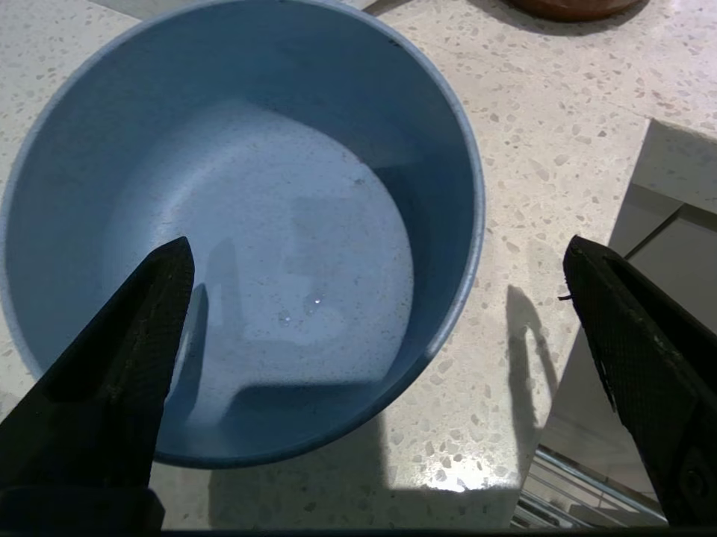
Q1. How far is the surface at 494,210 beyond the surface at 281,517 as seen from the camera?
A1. Around 3.5 cm deeper.

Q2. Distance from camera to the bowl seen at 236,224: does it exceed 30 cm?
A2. Nope.

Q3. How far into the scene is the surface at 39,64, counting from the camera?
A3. Maybe 21.7 cm.

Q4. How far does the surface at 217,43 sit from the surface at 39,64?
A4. About 13.2 cm apart.

